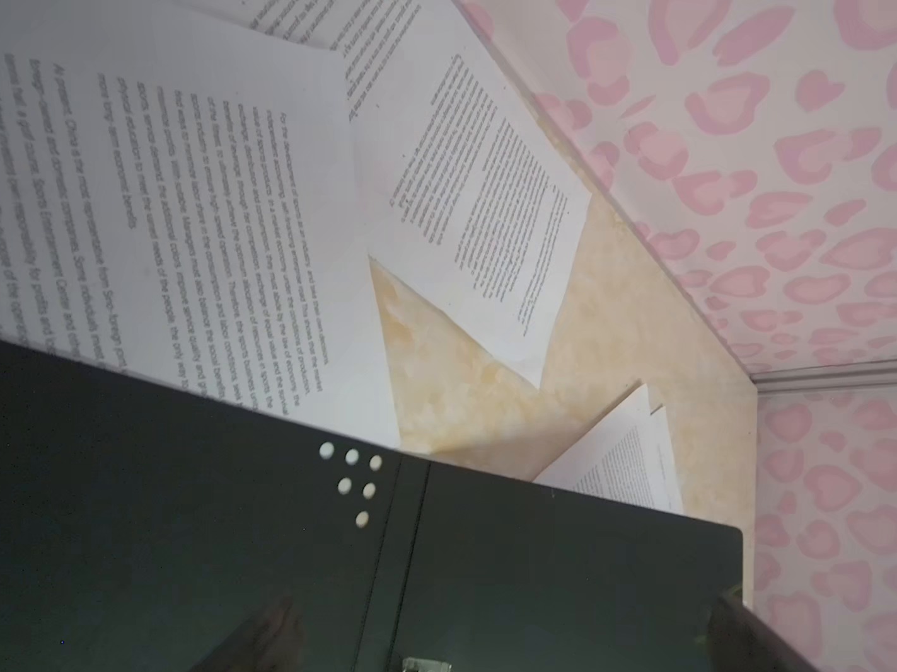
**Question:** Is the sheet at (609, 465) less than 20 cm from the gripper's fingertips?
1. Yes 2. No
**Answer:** 2

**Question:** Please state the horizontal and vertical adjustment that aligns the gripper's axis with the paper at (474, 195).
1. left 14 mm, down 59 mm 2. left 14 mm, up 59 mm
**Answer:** 2

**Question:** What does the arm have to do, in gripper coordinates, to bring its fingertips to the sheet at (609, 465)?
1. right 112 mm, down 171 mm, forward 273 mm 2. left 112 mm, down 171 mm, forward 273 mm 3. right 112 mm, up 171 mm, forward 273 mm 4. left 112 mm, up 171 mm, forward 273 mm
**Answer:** 1

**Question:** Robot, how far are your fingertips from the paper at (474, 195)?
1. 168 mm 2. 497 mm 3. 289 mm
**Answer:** 3

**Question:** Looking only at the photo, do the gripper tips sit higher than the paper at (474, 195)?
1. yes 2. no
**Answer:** 2

